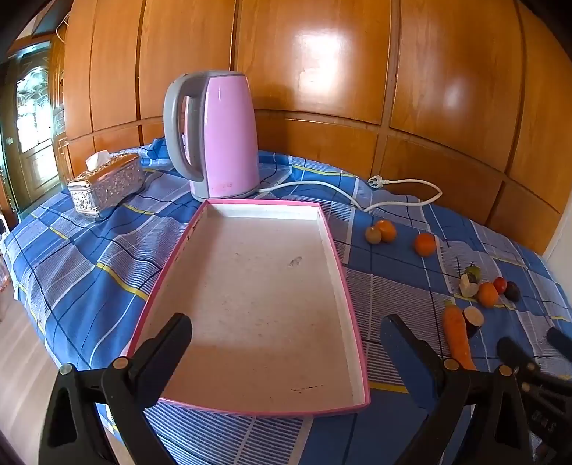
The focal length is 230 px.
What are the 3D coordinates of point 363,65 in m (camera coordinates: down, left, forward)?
(-0.381, -0.173, 0.386)

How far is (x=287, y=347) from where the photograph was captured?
0.597ft

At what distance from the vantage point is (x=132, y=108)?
0.568 meters

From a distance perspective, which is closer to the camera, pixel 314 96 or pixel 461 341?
pixel 461 341

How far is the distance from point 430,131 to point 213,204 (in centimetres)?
50.1

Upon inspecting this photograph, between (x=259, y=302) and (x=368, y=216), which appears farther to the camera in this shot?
(x=368, y=216)

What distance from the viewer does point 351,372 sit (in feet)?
0.512

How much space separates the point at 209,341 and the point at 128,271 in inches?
6.24

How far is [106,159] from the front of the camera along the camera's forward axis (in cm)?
37.0

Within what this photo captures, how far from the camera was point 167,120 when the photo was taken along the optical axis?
267 mm

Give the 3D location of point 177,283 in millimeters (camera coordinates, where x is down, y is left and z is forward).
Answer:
(54, 120, 224)

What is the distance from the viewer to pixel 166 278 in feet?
0.694

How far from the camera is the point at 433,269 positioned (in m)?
0.298

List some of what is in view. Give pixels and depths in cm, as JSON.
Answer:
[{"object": "wooden panelled wall", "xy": [324, 66], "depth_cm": 41.2}, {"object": "silver tissue box", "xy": [107, 183], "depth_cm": 35.3}, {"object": "pink kettle", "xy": [217, 135], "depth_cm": 33.6}, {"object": "pink tray", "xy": [342, 287], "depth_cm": 21.4}]

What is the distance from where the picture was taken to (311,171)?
0.536m

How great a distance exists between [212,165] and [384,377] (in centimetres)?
38.2

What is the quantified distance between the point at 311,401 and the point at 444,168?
567mm

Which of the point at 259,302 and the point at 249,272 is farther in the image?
the point at 249,272
